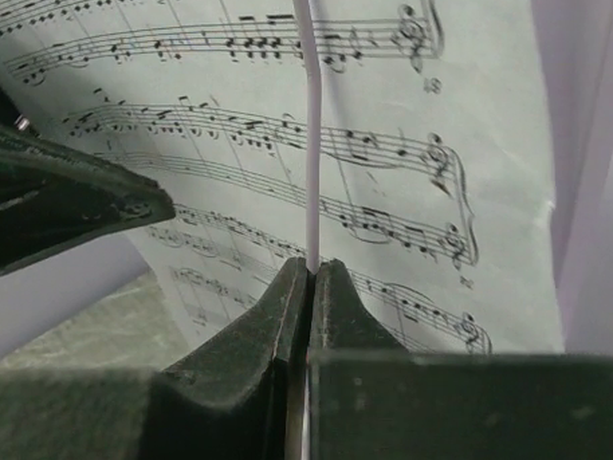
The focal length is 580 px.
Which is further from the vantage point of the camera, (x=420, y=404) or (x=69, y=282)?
(x=69, y=282)

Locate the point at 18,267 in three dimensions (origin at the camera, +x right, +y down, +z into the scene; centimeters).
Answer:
(-10.0, 1.3, 20.8)

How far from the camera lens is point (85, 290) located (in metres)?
0.925

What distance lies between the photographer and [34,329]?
2.941 ft

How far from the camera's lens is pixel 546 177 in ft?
0.399

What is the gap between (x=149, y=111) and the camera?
0.620ft

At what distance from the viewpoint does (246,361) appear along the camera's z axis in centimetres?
8.4

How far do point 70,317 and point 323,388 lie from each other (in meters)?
0.954

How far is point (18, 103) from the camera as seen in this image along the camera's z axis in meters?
0.218

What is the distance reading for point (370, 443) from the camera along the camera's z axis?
0.104ft

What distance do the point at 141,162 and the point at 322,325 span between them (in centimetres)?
13.6

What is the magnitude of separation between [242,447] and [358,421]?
0.023 m

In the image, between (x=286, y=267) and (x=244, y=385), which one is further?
(x=286, y=267)

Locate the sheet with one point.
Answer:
(405,189)

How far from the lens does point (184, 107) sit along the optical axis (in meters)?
0.179

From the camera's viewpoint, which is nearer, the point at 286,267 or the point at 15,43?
the point at 286,267

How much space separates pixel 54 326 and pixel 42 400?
0.946 m

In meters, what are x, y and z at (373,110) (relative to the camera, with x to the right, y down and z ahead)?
(0.016, -0.028, 0.137)
